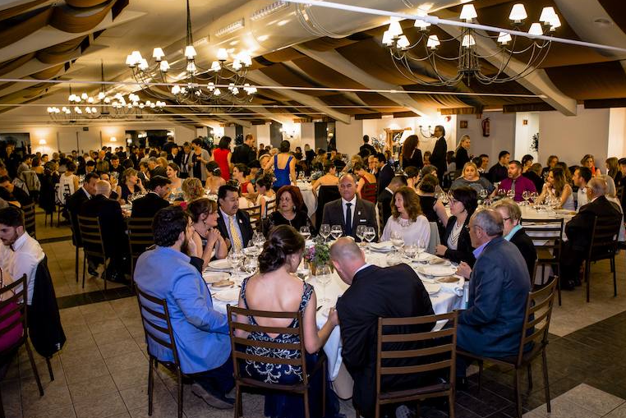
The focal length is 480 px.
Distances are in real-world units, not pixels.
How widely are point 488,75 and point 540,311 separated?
6.54 metres

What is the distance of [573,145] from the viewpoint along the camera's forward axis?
10.9 meters

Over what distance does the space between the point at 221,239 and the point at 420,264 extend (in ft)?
5.64

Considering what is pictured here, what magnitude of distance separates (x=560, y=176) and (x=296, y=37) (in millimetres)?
4079

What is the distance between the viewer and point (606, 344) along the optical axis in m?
4.16

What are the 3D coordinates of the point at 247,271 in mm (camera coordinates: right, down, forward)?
(-498, 476, 3702)

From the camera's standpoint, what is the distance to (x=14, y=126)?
2226 centimetres

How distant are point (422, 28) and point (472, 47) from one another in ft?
3.75

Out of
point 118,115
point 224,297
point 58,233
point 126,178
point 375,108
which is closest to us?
point 224,297

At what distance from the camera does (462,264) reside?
137 inches

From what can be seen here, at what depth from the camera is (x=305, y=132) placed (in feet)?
71.3

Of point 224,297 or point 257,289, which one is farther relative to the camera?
point 224,297

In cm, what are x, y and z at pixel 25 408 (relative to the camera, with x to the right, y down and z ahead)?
(-202, 140, 343)

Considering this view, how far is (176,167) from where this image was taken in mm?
9090

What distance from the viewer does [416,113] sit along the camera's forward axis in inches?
588

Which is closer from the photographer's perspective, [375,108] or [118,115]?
[375,108]

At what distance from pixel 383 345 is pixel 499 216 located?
120cm

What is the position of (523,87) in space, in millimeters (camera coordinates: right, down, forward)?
(4573, -2639, 10477)

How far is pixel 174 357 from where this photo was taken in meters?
2.97

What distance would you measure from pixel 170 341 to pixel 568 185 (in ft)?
19.0

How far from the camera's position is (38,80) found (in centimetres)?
453

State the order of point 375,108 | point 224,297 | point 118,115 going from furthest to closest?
point 118,115 > point 375,108 > point 224,297
